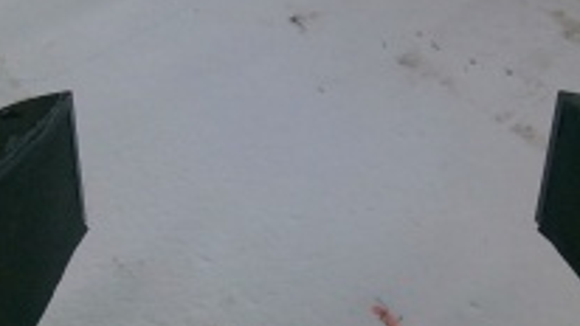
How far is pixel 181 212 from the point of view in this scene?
0.195 metres

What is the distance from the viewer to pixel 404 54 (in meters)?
0.248

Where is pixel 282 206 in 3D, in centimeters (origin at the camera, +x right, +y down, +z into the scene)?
(-0.3, 1.4, 19.8)

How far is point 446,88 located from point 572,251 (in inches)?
5.61

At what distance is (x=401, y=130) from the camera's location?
0.221 metres

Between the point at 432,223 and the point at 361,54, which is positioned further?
the point at 361,54

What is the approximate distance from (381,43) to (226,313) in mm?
132

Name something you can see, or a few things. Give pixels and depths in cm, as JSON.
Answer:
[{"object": "small red scrap", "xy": [387, 321], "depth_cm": 17.4}]

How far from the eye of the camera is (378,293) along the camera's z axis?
18.0cm

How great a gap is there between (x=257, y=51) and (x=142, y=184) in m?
0.077

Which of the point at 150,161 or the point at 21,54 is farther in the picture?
the point at 21,54

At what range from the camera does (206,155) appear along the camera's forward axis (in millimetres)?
210

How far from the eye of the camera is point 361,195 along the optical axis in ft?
0.663

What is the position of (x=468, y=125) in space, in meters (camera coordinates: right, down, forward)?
(0.064, -0.014, 0.224)

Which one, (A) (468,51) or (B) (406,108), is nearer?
(B) (406,108)

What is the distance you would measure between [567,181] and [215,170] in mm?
127

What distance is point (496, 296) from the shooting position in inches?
7.11

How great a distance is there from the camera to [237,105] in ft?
0.743
